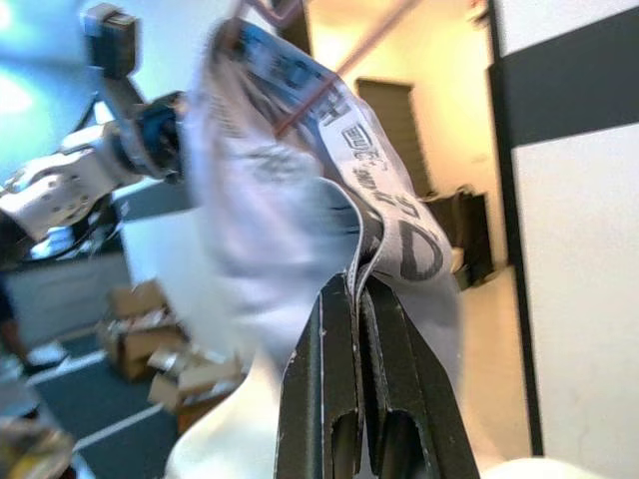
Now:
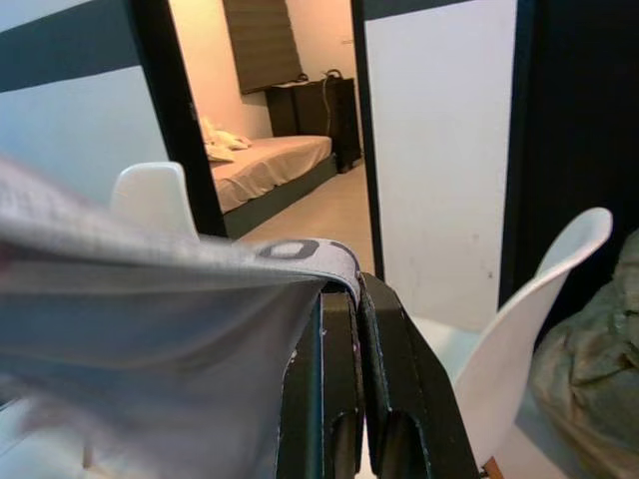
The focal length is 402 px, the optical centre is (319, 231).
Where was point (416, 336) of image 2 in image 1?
on the gripper
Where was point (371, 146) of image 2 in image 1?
[521, 264]
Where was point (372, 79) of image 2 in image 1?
[521, 198]
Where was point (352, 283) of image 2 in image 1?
on the gripper
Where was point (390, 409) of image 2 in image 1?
on the gripper
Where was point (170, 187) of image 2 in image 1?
hidden
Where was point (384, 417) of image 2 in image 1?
on the gripper
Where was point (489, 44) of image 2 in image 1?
out of view
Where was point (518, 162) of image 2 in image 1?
out of view
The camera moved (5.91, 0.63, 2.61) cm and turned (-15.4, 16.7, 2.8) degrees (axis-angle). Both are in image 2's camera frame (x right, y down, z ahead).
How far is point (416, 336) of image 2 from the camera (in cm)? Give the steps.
Same point in image 1: it moves with the camera, so can't triangulate
Estimated depth ≈ 7.9 cm
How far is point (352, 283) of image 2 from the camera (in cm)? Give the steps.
Same point in image 1: it moves with the camera, so can't triangulate
Estimated depth ≈ 9.4 cm
